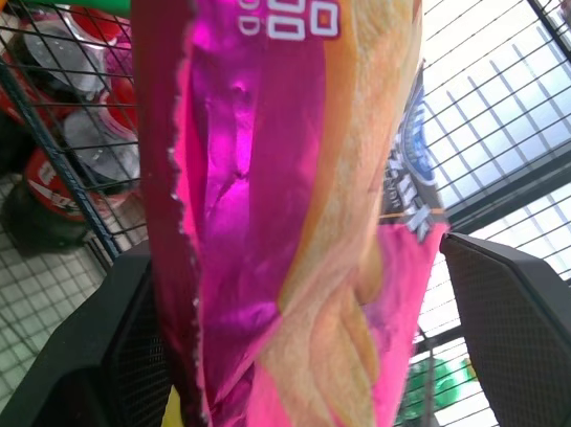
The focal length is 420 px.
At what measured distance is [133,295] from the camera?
0.068 metres

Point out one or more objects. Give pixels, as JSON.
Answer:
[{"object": "pink crisp bag", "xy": [293, 207]}]

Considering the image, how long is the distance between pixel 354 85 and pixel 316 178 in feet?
0.057

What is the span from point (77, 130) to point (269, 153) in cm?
25.7

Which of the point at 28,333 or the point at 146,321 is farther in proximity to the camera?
the point at 28,333

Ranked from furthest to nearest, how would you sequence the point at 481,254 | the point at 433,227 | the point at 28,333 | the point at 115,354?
the point at 28,333 → the point at 433,227 → the point at 481,254 → the point at 115,354

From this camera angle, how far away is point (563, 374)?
6.1 centimetres

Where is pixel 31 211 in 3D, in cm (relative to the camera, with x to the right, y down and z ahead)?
(-18.5, -0.1, 29.6)

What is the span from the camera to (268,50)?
0.061 m

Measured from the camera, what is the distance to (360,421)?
9.1 centimetres

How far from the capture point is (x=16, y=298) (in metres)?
0.302

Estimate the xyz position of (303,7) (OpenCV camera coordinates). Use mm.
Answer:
(3, -31, 62)

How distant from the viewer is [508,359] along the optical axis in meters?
0.075

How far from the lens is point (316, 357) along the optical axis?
3.21 inches

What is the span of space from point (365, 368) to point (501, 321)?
3.2cm

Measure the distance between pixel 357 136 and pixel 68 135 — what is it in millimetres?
257

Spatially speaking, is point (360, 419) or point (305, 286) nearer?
point (305, 286)

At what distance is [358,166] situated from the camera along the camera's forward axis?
73 mm
